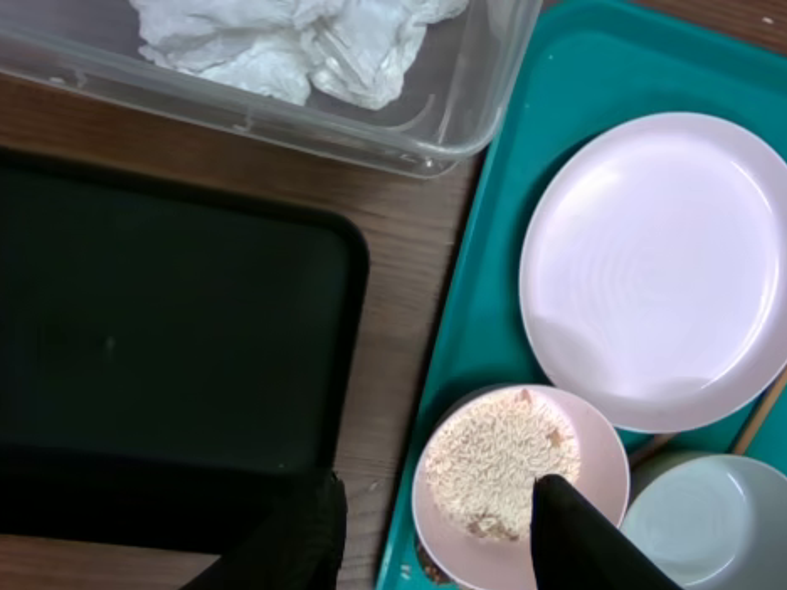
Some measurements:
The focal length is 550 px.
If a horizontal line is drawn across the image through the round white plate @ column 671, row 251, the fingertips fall below it.
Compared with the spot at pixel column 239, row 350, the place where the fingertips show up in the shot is lower.
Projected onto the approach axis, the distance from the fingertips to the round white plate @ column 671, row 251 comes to 24.2 cm.
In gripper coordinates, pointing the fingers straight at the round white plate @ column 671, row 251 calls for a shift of 14.1 cm right and 4.5 cm down.
